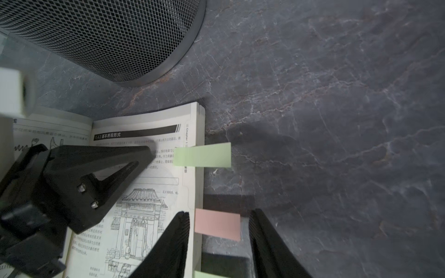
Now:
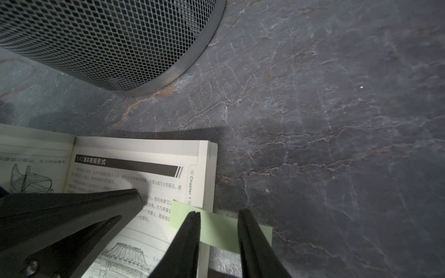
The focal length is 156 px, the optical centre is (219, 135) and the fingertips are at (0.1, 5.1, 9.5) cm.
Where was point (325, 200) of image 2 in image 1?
[278, 131]
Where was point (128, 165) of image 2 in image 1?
[138, 133]
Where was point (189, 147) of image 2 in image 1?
[183, 110]
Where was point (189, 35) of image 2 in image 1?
[179, 33]
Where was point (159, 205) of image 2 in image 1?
[165, 154]
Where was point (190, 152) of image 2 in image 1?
[185, 112]
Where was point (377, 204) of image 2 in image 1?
[309, 126]
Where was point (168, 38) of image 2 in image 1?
[164, 35]
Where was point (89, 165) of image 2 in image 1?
[107, 139]
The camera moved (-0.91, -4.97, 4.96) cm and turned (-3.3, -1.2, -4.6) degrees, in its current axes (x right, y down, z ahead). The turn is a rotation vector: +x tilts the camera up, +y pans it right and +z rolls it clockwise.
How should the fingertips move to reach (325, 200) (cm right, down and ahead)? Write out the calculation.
In image 1: (278, 131)
Lens distortion: small
Without the rotation = (278, 131) rotated by (3.3, 1.2, 4.6) degrees = (282, 127)
Disparity in y = 127 − 200 = -73 px
Pixels from centre = 127 − 135 = -8 px
Depth = (focal length × move down − pixels from centre × move ahead) ÷ disparity = (156 × (-4.97) − (-8) × 4.96) ÷ (-73) = (-775.32 − (-39.68)) ÷ (-73) = -735.64 ÷ (-73) = 10.1 cm
Right of the camera ≈ 6.9 cm
Down from the camera ≈ 4.0 cm
From the fingertips = (right, down, depth) − fingertips = (6.9, 4.0, 10.1) − (0.1, 5.1, 9.5) = (6.8, -1.1, 0.6) cm
If I closed now, would that point be between the fingertips? no
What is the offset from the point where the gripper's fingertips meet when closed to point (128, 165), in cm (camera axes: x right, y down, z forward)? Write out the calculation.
In image 1: (138, 133)
Lens distortion: small
Without the rotation = (138, 133) rotated by (3.3, 1.2, 4.6) degrees = (143, 118)
Disparity in y = 118 − 165 = -47 px
Pixels from centre = 118 − 135 = -17 px
Depth = (focal length × move down − pixels from centre × move ahead) ÷ disparity = (156 × (-4.97) − (-17) × 4.96) ÷ (-47) = (-775.32 − (-84.32)) ÷ (-47) = -691 ÷ (-47) = 14.7 cm
Right of the camera ≈ -8.6 cm
Down from the camera ≈ 2.6 cm
From the fingertips = (right, down, depth) − fingertips = (-8.6, 2.6, 14.7) − (0.1, 5.1, 9.5) = (-8.7, -2.5, 5.2) cm
If I closed now, would that point be between the fingertips? no
